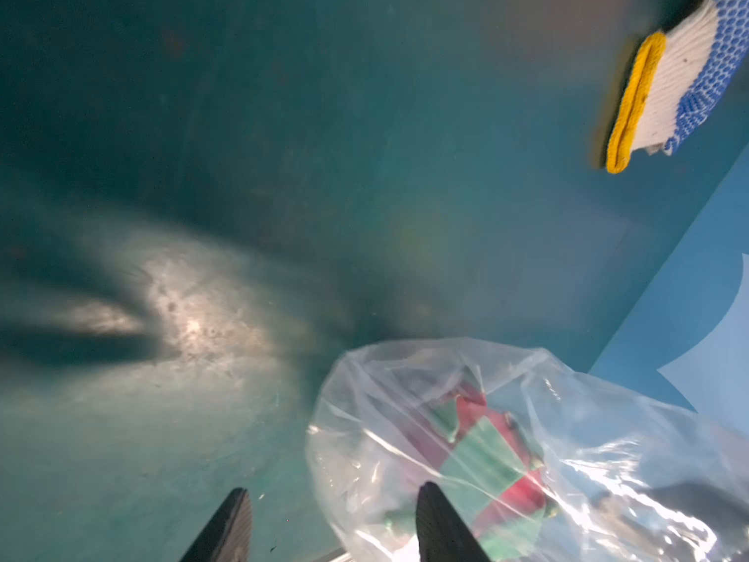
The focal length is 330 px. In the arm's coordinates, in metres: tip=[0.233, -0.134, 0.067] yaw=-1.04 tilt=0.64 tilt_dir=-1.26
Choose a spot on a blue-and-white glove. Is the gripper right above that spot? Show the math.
Blue-and-white glove: at (674, 76)
Going straight down, the gripper lands at: (250, 366)
Error right in the picture ~ 0.273 m
Error up in the picture ~ 0.086 m
Picture right, in the arm's axes = (cos(yaw), sin(yaw)) = (cos(-1.04), sin(-1.04)) = (0.506, -0.862)
Picture up, in the arm's axes = (-sin(yaw), cos(yaw)) = (0.862, 0.506)
Move = error right * picture right + error up * picture up = 0.273 * (0.506, -0.862) + 0.086 * (0.862, 0.506) = (0.212, -0.192) m
New position = tip + move = (0.233, -0.134) + (0.212, -0.192) = (0.445, -0.326) m
Length of the move = sqrt(0.212**2 + (-0.192)**2) = 0.286 m
Lined up (within 0.02 m)? 0.286 >= 0.02, so no
